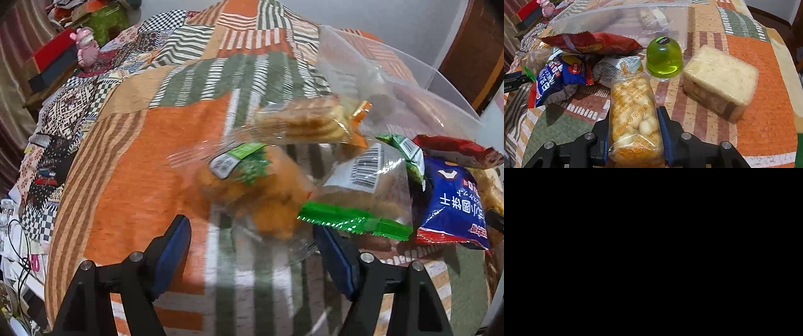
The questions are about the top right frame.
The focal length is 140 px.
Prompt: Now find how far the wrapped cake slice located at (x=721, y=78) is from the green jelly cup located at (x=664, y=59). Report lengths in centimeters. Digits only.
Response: 6.8

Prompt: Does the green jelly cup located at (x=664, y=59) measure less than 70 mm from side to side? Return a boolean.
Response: true

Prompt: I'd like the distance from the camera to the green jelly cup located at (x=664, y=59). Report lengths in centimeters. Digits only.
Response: 15.4

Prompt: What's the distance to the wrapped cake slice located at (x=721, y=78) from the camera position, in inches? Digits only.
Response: 4.2

